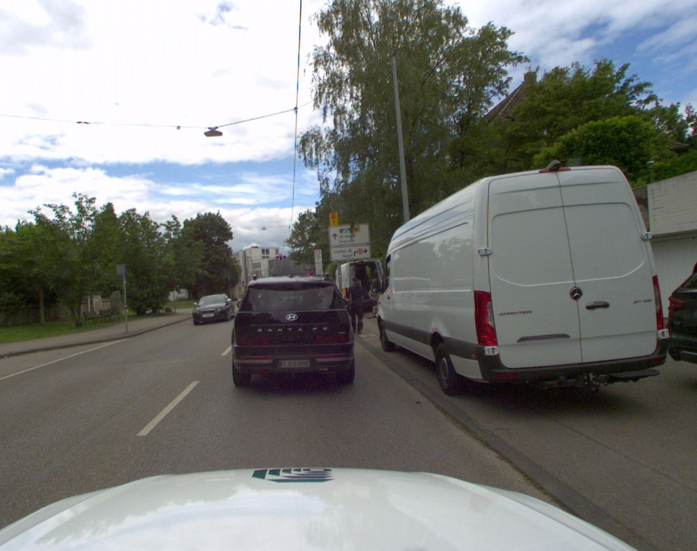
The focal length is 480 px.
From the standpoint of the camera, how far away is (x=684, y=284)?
630 cm

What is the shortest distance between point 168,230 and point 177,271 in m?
3.10

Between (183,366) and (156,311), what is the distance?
29.3m

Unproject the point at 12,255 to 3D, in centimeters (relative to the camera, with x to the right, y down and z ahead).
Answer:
(-1739, -106, 2291)

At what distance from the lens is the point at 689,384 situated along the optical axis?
650cm

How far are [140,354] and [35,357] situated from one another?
4.25m

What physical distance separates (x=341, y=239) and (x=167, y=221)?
17250 mm

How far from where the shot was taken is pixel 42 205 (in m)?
20.6

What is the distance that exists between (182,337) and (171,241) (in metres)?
20.6

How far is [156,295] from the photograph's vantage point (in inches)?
1315

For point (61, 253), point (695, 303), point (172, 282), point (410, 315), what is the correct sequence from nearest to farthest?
point (695, 303) → point (410, 315) → point (61, 253) → point (172, 282)

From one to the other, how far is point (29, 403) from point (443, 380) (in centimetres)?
606

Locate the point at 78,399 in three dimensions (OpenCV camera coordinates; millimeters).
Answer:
(-4006, 1801, 6649)

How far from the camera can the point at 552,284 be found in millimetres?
5366

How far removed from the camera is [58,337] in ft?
58.9

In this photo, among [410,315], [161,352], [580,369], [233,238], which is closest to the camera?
[580,369]

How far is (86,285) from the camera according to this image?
72.5ft

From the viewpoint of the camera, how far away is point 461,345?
19.3 feet

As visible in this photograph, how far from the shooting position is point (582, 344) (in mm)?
5399

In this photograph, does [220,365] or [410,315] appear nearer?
[410,315]

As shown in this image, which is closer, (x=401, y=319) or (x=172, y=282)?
(x=401, y=319)

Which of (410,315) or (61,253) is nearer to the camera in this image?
(410,315)

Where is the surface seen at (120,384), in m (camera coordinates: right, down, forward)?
(-3.90, 1.82, 7.73)
